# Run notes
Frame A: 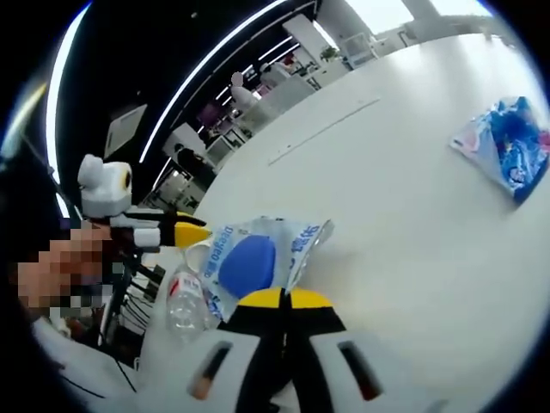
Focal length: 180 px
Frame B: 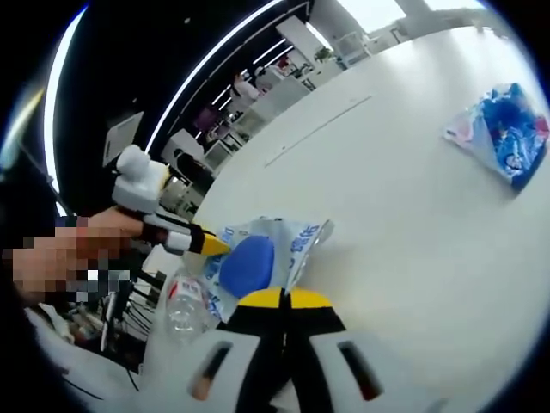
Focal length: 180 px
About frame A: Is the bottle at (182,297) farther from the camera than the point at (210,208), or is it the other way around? The point at (210,208).
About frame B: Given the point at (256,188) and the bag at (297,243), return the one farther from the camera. The point at (256,188).
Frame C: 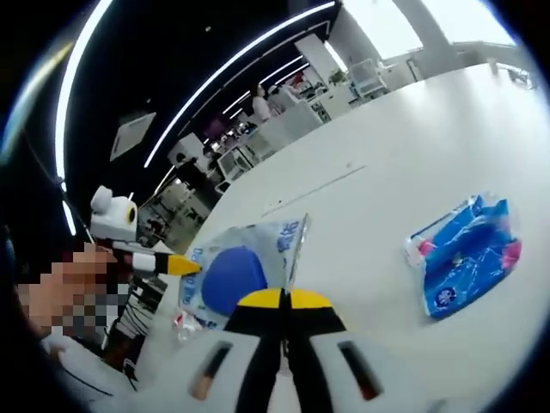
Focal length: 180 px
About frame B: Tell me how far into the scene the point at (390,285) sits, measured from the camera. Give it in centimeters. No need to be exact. ~9 centimeters.
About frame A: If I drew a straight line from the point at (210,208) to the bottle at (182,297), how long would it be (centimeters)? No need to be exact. ~39 centimeters.
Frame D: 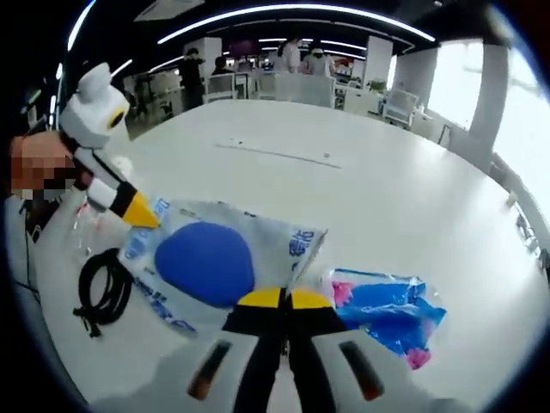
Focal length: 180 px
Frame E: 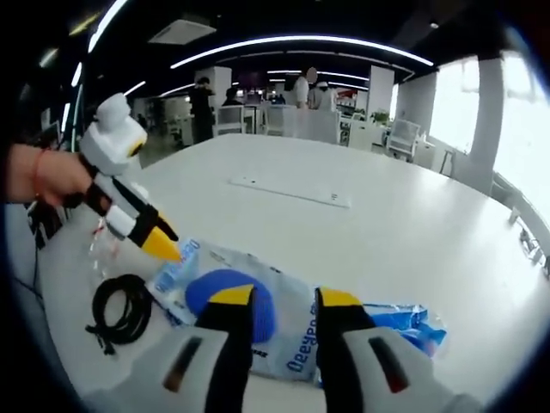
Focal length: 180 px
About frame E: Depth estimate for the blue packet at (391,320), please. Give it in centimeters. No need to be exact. ~15 centimeters.
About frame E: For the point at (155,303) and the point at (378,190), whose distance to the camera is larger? The point at (378,190).
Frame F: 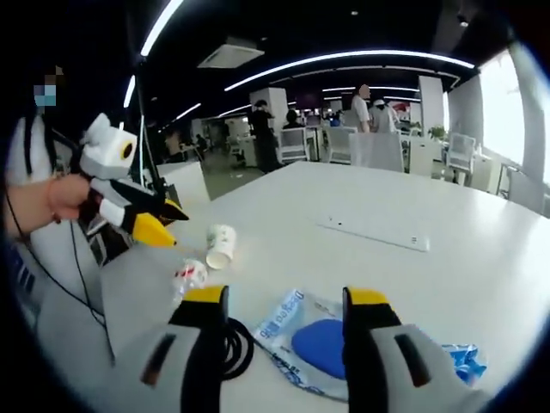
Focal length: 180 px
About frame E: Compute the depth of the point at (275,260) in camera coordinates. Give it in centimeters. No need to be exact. ~25 centimeters.
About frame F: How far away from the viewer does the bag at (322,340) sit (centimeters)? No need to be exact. ~19 centimeters.
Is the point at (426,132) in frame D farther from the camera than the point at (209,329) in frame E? Yes.
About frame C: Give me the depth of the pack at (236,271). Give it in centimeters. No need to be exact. ~16 centimeters.
